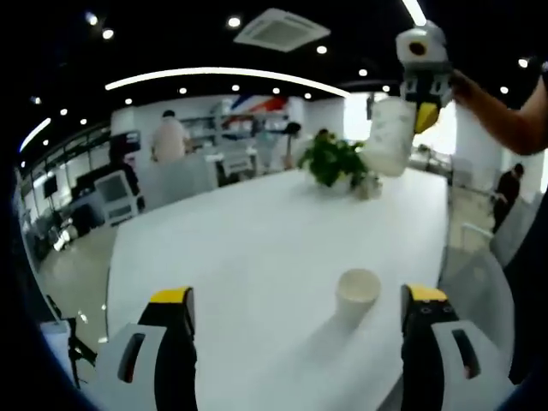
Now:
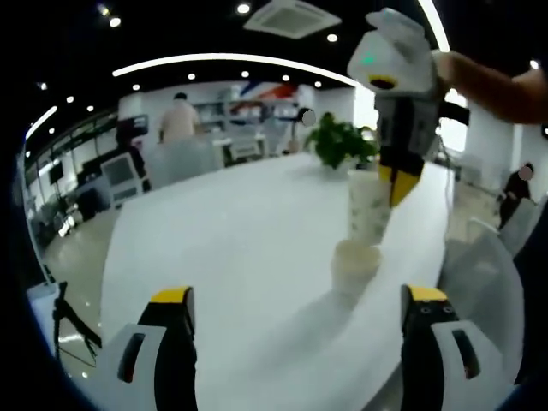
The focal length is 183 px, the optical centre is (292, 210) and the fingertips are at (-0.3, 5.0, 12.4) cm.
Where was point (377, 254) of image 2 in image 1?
[377, 282]
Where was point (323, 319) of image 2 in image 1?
[329, 343]
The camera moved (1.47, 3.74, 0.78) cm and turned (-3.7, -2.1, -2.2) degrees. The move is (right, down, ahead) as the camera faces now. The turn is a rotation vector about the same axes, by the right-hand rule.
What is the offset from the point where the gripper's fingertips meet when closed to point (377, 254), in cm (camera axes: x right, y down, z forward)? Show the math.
Match in image 1: (377, 282)
Lens distortion: too large to triangulate
Estimated depth: about 24.6 cm
Right of the camera: about 12.5 cm
Down from the camera: about 6.5 cm
Offset = (right, down, depth) - fingertips = (12.5, 6.5, 24.6) - (-0.3, 5.0, 12.4) = (12.8, 1.5, 12.2) cm
Between the fingers? no
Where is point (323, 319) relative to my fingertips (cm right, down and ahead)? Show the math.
Match in image 1: (329, 343)
Lens distortion: too large to triangulate
Estimated depth: about 25.6 cm
Right of the camera: about 4.9 cm
Down from the camera: about 17.7 cm
Offset = (right, down, depth) - fingertips = (4.9, 17.7, 25.6) - (-0.3, 5.0, 12.4) = (5.2, 12.7, 13.2) cm
Between the fingers? no
